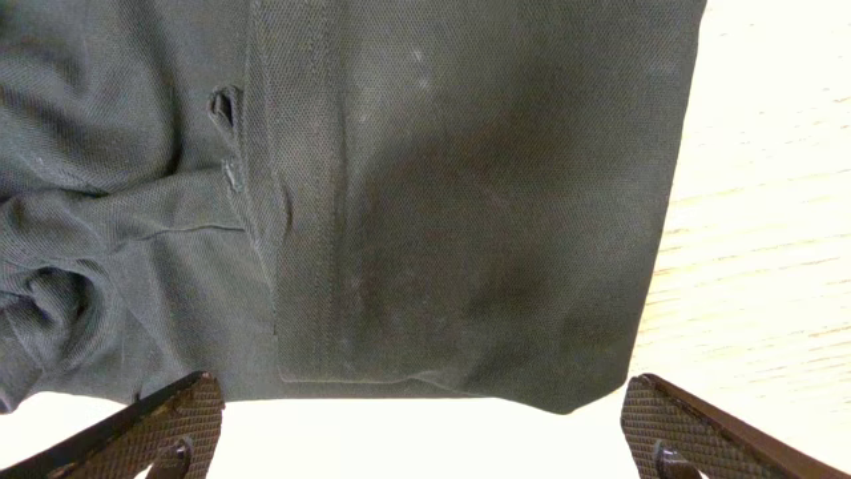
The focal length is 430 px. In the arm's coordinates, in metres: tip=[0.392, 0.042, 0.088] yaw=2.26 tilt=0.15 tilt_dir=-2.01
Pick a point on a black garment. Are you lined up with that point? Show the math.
Black garment: at (386, 244)
Where the gripper would land: (435, 270)
Gap right in the picture ~ -0.020 m
Gap up in the picture ~ 0.011 m
Picture right, in the arm's axes = (cos(yaw), sin(yaw)) = (cos(2.26), sin(2.26)) = (-0.636, 0.772)
Picture up, in the arm's axes = (-sin(yaw), cos(yaw)) = (-0.772, -0.636)
Move = gap right * picture right + gap up * picture up = -0.020 * (-0.636, 0.772) + 0.011 * (-0.772, -0.636) = (0.004, -0.022) m
Target = tip + move = (0.392, 0.042) + (0.004, -0.022) = (0.396, 0.020) m
Distance to move = sqrt(0.004**2 + (-0.022)**2) = 0.022 m
Lined up (within 0.02 m)? 0.022 >= 0.02, so no
